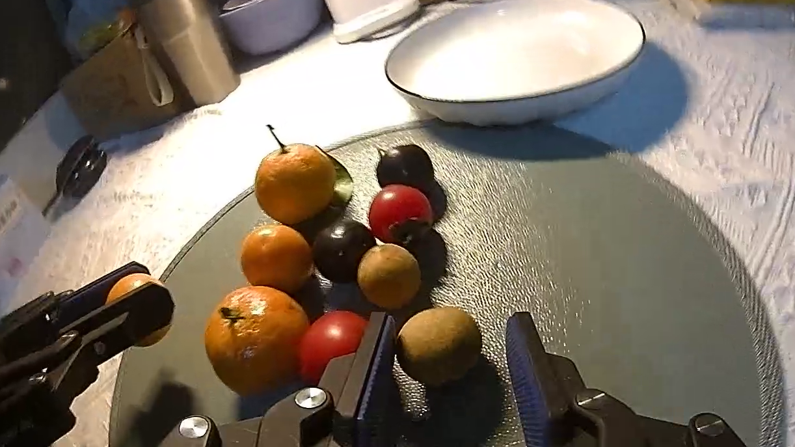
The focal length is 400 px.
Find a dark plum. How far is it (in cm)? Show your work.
Location: (345, 250)
Edge pixels: (325, 278), (356, 221)
Size in the image = √((356 - 325)² + (278 - 221)²) = 65 px
Physical size ≈ 2.8 cm
Depth = focal length × physical size / size in the image = 400 × 2.8 / 65 = 17.2 cm
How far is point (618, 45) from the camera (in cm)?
23.5
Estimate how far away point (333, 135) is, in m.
0.269
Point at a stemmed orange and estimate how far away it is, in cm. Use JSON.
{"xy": [294, 183], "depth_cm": 18.3}
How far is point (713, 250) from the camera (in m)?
0.136
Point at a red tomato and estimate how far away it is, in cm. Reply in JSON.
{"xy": [332, 339], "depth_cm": 12.7}
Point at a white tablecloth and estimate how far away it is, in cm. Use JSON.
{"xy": [781, 196], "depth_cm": 14.3}
